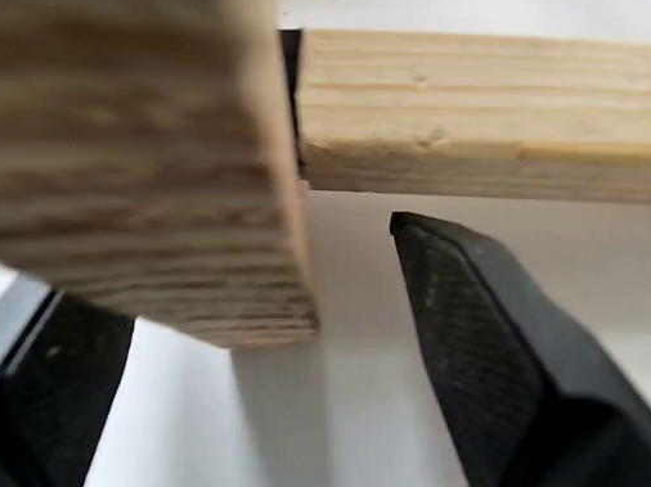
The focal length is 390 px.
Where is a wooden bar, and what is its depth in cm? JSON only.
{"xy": [412, 113], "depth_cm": 7.8}
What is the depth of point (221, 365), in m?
0.09
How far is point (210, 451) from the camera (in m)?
0.09
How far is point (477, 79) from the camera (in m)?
0.08
